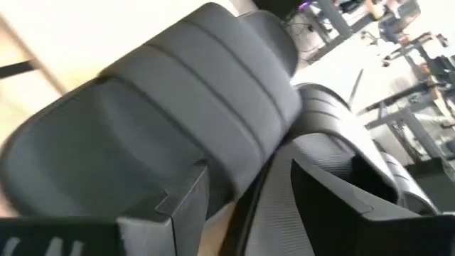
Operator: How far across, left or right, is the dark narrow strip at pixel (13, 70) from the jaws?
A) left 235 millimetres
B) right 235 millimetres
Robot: A)
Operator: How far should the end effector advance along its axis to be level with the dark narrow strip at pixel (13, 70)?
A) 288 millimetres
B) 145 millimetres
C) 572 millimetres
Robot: B)
